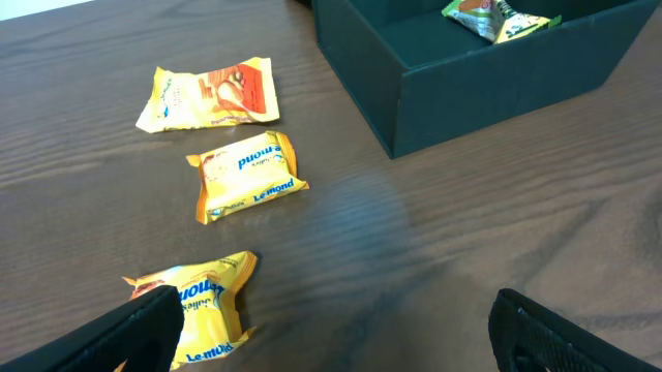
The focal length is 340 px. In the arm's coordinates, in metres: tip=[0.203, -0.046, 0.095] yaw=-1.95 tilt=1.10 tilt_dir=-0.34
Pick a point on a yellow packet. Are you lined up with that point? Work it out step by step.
Yellow packet: pixel (208, 282)
Spot straight below the gripper: (346, 368)
Error right in the picture ≈ -0.075 m
Error up in the picture ≈ 0.040 m
Picture right, in the arm's axes = (cos(yaw), sin(yaw)) = (cos(-1.95), sin(-1.95)) = (-0.370, -0.929)
Picture up, in the arm's axes = (-sin(yaw), cos(yaw)) = (0.929, -0.370)
Move = error right × picture right + error up × picture up = -0.075 × (-0.370, -0.929) + 0.040 × (0.929, -0.370) = (0.065, 0.055) m
Target = tip + move = (0.203, -0.046) + (0.065, 0.055) = (0.268, 0.009) m
Length of the move = √(0.065² + 0.055²) = 0.085 m
Lined up (within 0.02 m)? 0.085 ≥ 0.02, so no
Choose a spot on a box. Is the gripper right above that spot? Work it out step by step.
Box: pixel (435, 83)
Spot straight below the gripper: (346, 368)
Error right in the picture ≈ 0.062 m
Error up in the picture ≈ 0.150 m
Picture right, in the arm's axes = (cos(yaw), sin(yaw)) = (cos(-1.95), sin(-1.95)) = (-0.370, -0.929)
Picture up, in the arm's axes = (-sin(yaw), cos(yaw)) = (0.929, -0.370)
Move = error right × picture right + error up × picture up = 0.062 × (-0.370, -0.929) + 0.150 × (0.929, -0.370) = (0.116, -0.113) m
Target = tip + move = (0.203, -0.046) + (0.116, -0.113) = (0.319, -0.159) m
Length of the move = √(0.116² + (-0.113)²) = 0.162 m
Lined up (within 0.02 m)? 0.162 ≥ 0.02, so no
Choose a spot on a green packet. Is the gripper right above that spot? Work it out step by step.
Green packet: pixel (486, 16)
Spot straight below the gripper: (346, 368)
Error right in the picture ≈ 0.146 m
Error up in the picture ≈ 0.305 m
Picture right, in the arm's axes = (cos(yaw), sin(yaw)) = (cos(-1.95), sin(-1.95)) = (-0.370, -0.929)
Picture up, in the arm's axes = (-sin(yaw), cos(yaw)) = (0.929, -0.370)
Move = error right × picture right + error up × picture up = 0.146 × (-0.370, -0.929) + 0.305 × (0.929, -0.370) = (0.229, -0.248) m
Target = tip + move = (0.203, -0.046) + (0.229, -0.248) = (0.432, -0.294) m
Length of the move = √(0.229² + (-0.248)²) = 0.338 m
Lined up (within 0.02 m)? 0.338 ≥ 0.02, so no
